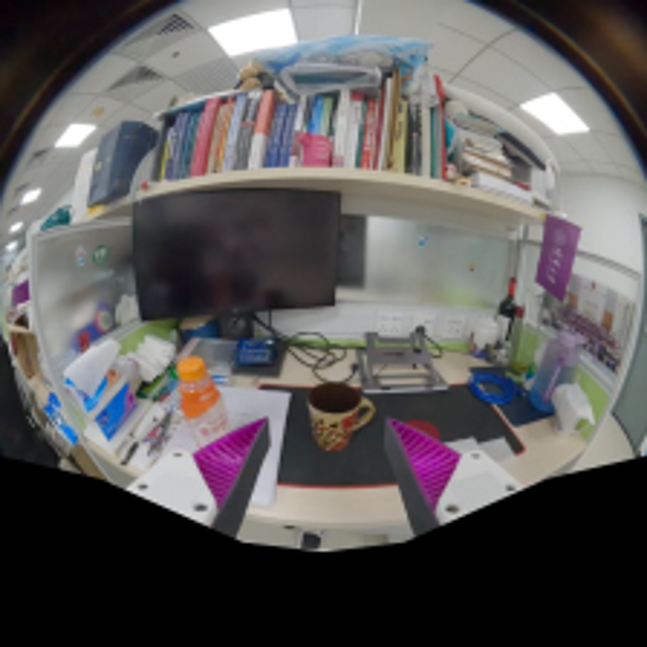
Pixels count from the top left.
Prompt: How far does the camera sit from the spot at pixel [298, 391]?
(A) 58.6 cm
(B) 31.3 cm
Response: (A)

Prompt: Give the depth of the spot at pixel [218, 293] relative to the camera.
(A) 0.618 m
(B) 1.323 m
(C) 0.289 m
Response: (A)

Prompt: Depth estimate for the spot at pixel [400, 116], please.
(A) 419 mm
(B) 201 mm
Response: (A)

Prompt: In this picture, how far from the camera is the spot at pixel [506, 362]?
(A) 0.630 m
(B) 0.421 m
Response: (A)

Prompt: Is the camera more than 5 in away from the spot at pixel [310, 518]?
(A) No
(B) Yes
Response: (B)

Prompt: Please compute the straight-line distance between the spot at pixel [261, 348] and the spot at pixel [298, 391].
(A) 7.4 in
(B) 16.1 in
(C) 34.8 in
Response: (A)

